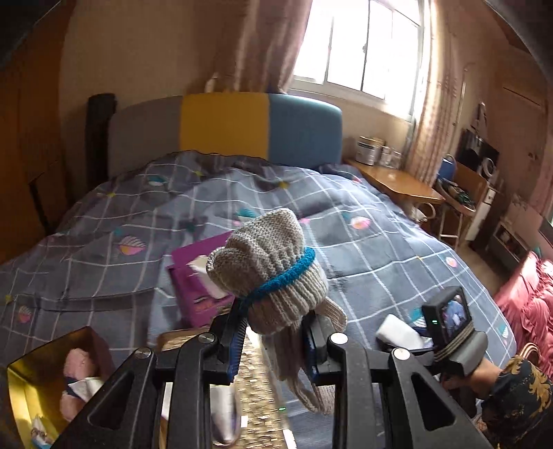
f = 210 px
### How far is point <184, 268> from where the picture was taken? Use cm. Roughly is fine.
About 22 cm

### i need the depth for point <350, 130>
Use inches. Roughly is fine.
About 47 in

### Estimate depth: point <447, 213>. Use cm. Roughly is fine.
About 152 cm

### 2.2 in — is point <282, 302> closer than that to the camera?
Nope

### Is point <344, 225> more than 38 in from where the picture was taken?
Nope

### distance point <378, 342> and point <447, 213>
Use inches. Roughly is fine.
About 78 in

